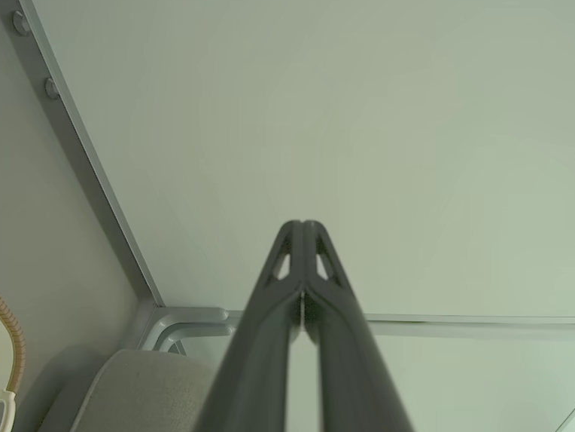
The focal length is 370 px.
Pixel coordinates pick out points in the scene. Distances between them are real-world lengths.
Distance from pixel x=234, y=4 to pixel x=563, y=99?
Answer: Just about 48.0 cm.
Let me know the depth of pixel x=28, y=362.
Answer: Pixel x=28, y=362 sits about 59.5 cm away.
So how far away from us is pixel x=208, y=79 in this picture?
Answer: Maybe 55.6 cm.
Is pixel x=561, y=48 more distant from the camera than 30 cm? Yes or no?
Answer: Yes
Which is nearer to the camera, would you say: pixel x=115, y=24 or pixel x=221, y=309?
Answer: It looks like pixel x=115, y=24 is nearer.
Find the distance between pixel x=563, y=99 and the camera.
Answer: It's roughly 50.6 cm from the lens.
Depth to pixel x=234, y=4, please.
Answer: I'd say 49.1 cm.
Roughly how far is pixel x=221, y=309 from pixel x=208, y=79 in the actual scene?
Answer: That's roughly 54.4 cm.
